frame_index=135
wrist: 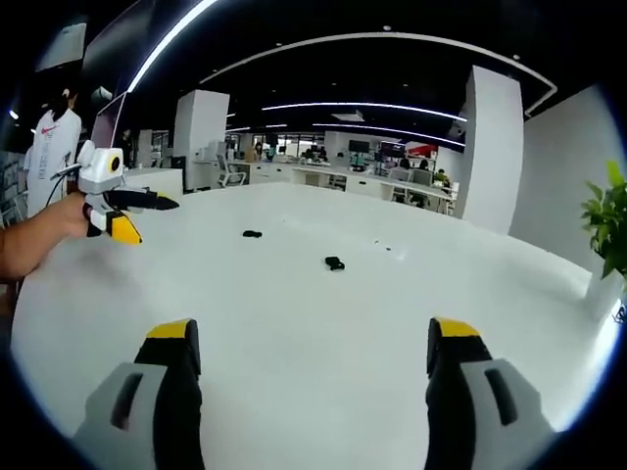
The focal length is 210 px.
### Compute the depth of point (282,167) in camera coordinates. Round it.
It's roughly 257 centimeters from the lens.

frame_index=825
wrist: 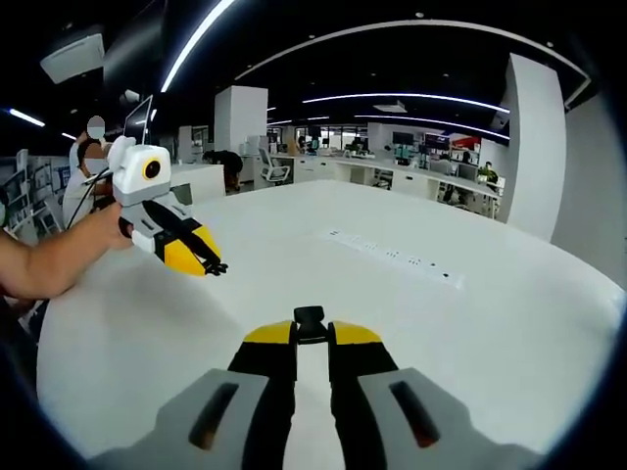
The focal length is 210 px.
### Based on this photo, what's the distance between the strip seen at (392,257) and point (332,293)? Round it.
The distance is about 14 centimeters.

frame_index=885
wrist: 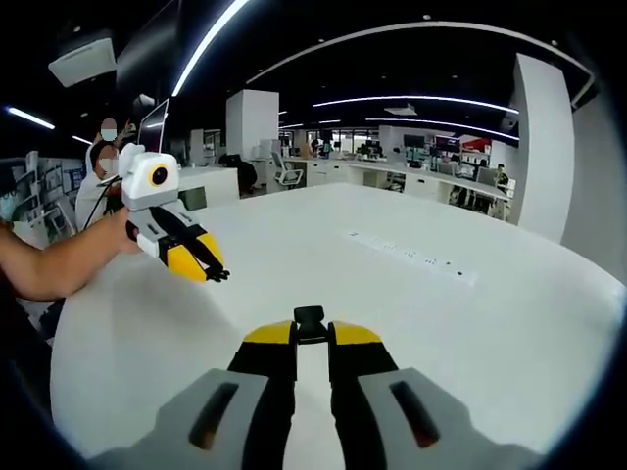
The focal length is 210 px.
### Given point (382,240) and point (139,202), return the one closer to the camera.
That would be point (139,202).

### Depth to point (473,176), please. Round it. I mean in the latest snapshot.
Somewhere near 235 centimeters.

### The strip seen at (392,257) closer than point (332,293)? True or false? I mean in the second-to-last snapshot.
False.

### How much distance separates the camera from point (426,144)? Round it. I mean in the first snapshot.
441 centimeters from the camera.

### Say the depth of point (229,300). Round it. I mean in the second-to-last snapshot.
23 centimeters or so.

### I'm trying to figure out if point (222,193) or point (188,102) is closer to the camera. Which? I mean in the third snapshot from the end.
It's point (222,193).

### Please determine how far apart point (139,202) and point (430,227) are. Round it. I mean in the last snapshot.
My estimate is 58 centimeters.

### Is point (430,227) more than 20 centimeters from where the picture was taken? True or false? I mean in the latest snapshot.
True.

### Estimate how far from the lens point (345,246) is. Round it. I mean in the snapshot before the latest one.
About 37 centimeters.

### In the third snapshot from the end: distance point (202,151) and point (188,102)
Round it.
About 143 centimeters, straight-line.

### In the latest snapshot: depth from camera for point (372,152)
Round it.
The camera is 411 centimeters from point (372,152).

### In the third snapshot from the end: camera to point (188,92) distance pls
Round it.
Point (188,92) sits about 335 centimeters away.

